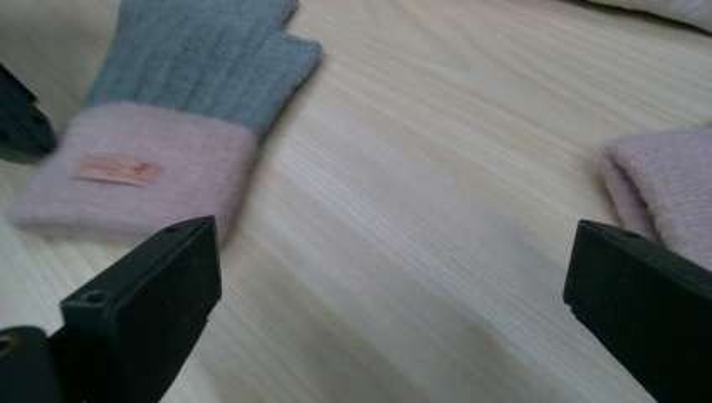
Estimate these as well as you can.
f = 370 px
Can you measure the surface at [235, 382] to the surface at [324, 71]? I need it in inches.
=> 5.5 in.
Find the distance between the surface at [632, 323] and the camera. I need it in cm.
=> 7.0 cm.
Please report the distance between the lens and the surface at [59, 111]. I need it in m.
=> 0.171 m.
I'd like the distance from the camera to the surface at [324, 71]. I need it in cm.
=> 18.1 cm.
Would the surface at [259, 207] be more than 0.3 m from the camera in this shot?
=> No.
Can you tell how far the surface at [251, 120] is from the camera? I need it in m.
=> 0.153 m.
